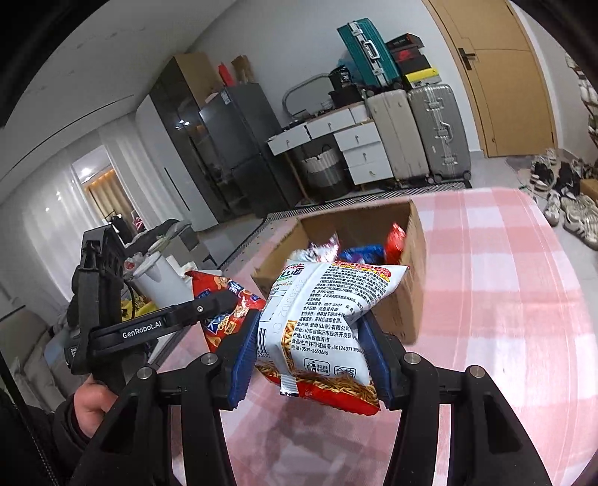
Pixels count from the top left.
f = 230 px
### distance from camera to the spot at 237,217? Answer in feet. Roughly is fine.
9

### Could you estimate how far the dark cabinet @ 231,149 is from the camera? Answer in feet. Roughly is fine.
7

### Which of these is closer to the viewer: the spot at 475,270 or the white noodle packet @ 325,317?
white noodle packet @ 325,317

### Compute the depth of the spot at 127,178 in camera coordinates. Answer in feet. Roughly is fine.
8

